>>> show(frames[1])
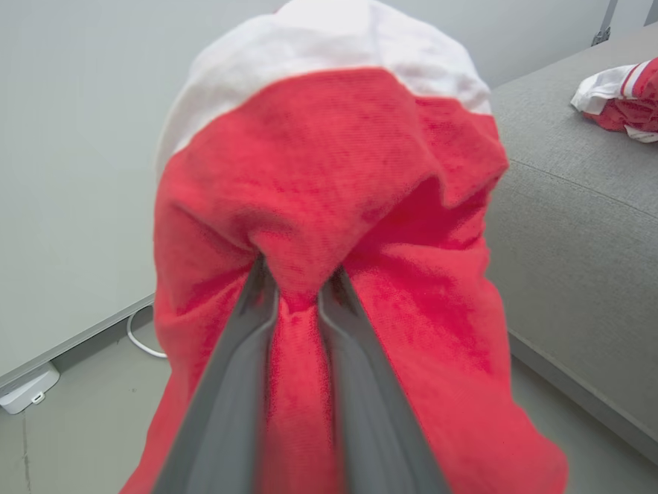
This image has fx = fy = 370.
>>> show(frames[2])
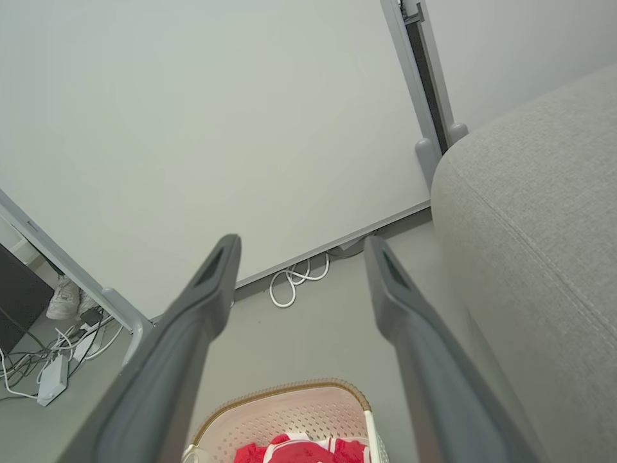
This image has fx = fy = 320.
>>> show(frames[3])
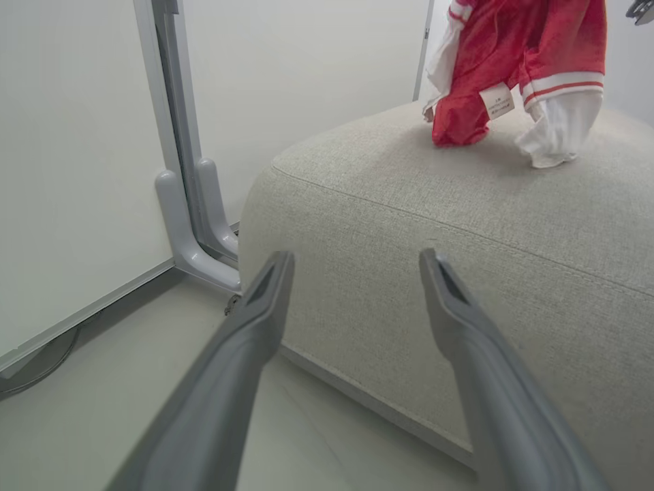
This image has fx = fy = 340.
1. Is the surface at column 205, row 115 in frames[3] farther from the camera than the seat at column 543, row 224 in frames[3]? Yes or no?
Yes.
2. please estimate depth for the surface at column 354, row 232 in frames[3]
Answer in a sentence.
The distance between the lens and the surface at column 354, row 232 in frames[3] is 12.1 inches.
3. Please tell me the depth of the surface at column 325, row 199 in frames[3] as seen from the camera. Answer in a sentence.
The z-distance from the camera to the surface at column 325, row 199 in frames[3] is 12.9 inches.
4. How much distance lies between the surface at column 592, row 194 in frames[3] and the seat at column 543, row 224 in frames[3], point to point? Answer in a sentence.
The actual distance between the surface at column 592, row 194 in frames[3] and the seat at column 543, row 224 in frames[3] is close to 2.9 inches.
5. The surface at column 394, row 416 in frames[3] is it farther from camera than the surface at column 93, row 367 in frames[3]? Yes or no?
No.
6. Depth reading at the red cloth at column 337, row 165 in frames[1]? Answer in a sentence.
From the look of it, the red cloth at column 337, row 165 in frames[1] is 3.1 inches from the camera.
